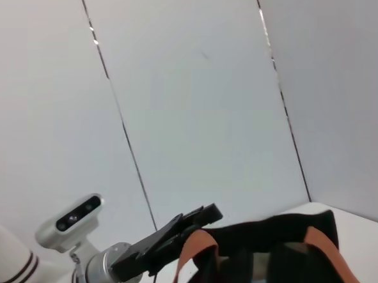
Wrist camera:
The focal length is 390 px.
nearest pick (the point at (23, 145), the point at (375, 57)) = the point at (375, 57)
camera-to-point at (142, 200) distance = 89.7 centimeters
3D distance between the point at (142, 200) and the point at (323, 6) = 55.7 centimeters
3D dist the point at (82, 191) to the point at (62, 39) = 33.1 centimeters
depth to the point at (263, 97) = 94.7 centimeters
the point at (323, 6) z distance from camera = 72.7 centimeters
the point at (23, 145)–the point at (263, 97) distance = 55.7 centimeters
